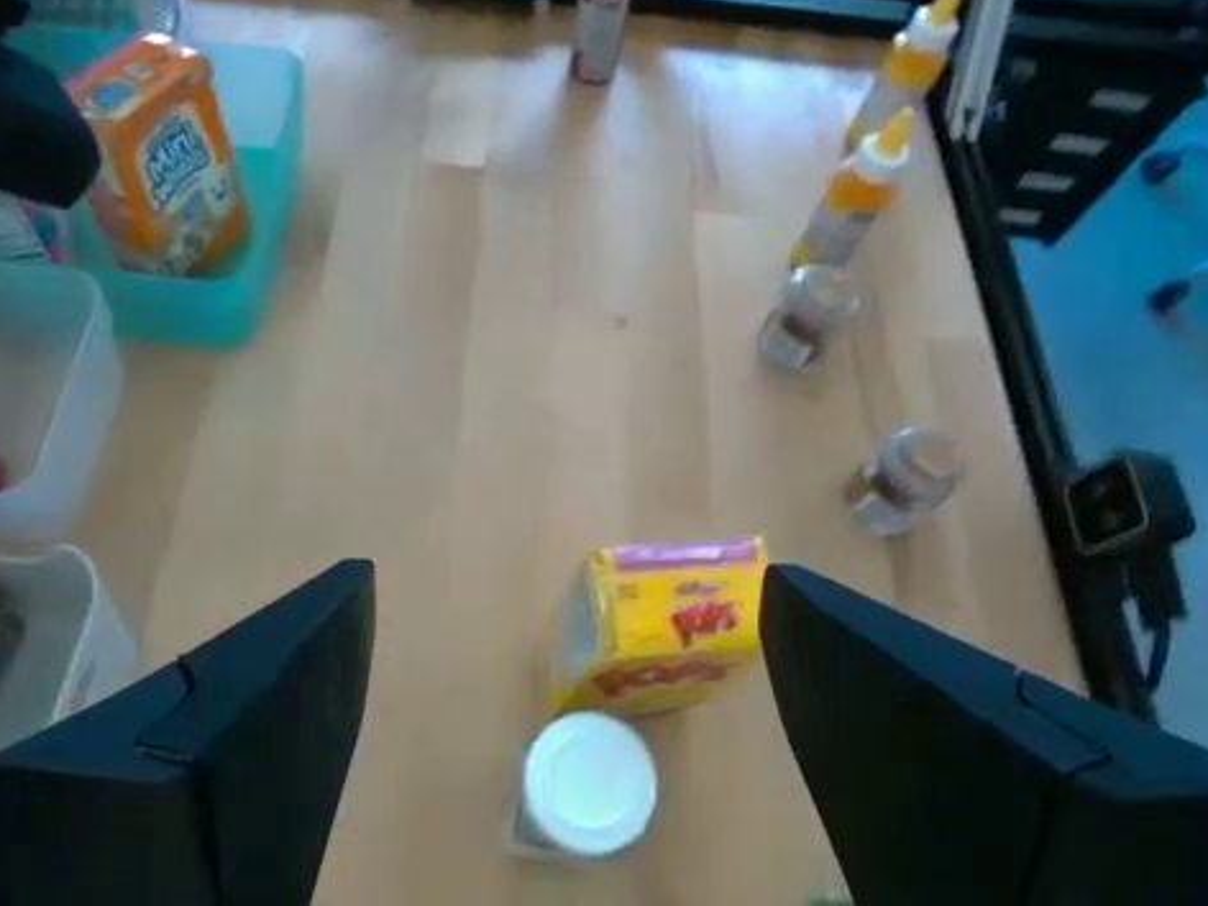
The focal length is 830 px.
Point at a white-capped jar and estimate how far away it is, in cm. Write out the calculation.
Position in the image: (589, 779)
Opposite edges: (523, 778), (657, 798)
Size in the image = sqrt((657 - 523)^2 + (798 - 778)^2) = 135 px
Actual size: about 4.5 cm
Distance = focal length * actual size / size in the image = 830 * 4.5 / 135 = 27.7 cm
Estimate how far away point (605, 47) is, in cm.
58.9
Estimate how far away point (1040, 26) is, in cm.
66.0
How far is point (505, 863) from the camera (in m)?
0.358
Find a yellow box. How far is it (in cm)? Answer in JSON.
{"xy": [671, 620], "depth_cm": 28.6}
